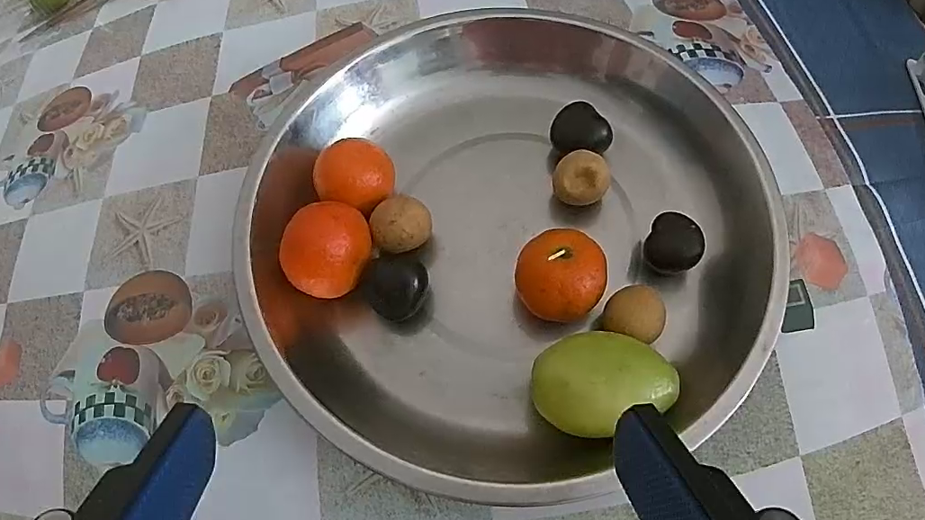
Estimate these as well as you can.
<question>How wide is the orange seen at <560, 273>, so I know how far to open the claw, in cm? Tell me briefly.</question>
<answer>3.6 centimetres wide.</answer>
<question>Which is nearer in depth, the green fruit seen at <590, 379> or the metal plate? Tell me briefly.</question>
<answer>Closer: the green fruit</answer>
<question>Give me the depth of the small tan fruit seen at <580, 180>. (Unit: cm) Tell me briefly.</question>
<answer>The small tan fruit seen at <580, 180> sits about 23.2 centimetres away.</answer>
